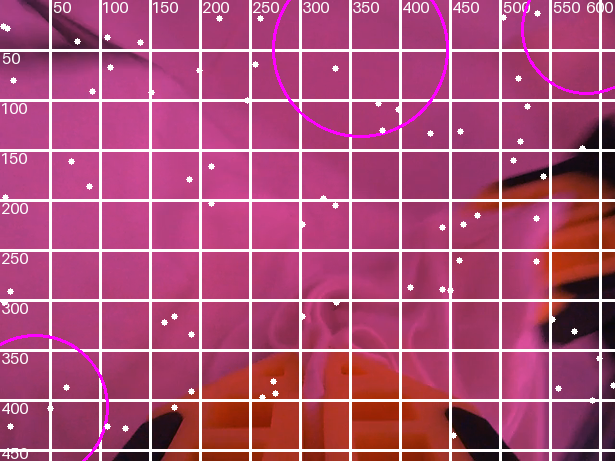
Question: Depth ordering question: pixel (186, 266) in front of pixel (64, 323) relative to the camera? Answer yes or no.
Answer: no

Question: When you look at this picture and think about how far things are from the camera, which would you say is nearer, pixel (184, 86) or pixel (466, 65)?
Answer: pixel (184, 86)

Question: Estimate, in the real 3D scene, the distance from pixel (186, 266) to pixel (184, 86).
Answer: 4.6 inches

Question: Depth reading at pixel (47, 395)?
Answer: 6.0 inches

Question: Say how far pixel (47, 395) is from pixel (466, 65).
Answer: 20.9 inches

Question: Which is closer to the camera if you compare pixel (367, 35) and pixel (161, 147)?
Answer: pixel (161, 147)

